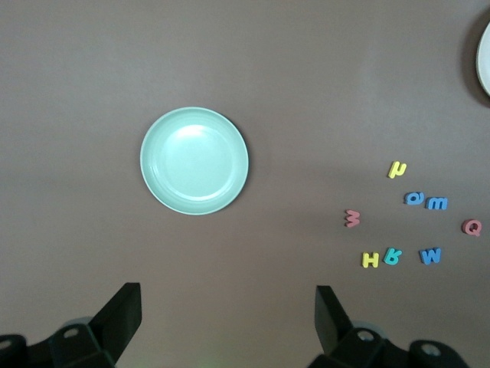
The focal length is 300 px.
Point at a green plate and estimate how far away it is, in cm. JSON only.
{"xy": [194, 156], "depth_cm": 56.4}
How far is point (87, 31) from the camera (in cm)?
52.4
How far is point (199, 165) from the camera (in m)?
0.567
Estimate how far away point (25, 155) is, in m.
0.565
